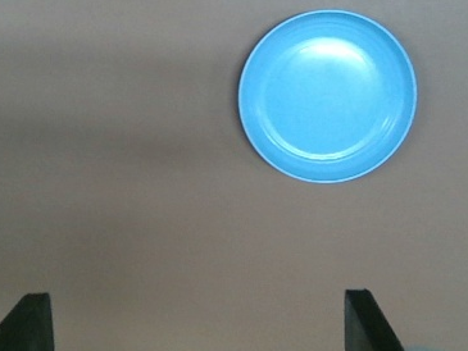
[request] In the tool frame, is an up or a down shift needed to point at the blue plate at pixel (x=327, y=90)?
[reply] up
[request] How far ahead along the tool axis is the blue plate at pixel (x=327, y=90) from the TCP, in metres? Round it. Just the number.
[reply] 0.41
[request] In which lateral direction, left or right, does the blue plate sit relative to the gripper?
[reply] right
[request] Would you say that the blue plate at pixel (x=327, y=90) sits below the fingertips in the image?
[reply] no
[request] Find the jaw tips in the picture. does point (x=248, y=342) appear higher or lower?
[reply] lower
